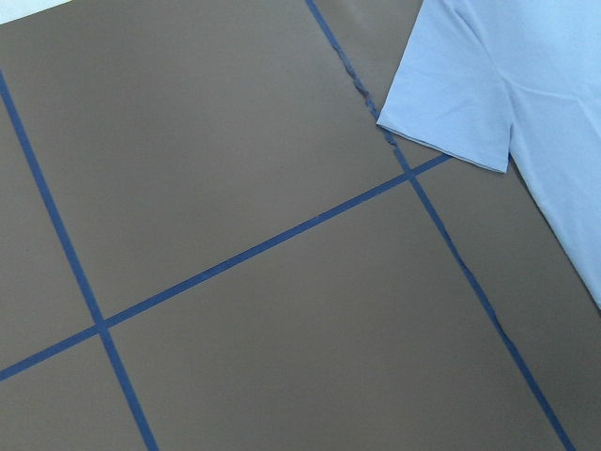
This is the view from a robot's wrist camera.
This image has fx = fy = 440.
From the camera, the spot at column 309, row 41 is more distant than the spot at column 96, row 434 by 138 mm.
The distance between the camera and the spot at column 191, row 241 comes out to 501 mm.
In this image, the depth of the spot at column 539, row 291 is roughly 534 mm.
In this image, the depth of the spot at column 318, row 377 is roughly 481 mm.
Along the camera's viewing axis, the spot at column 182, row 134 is 531 mm out.
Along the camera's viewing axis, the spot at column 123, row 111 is 530 mm out.
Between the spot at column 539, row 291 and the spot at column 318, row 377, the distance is 290 mm.
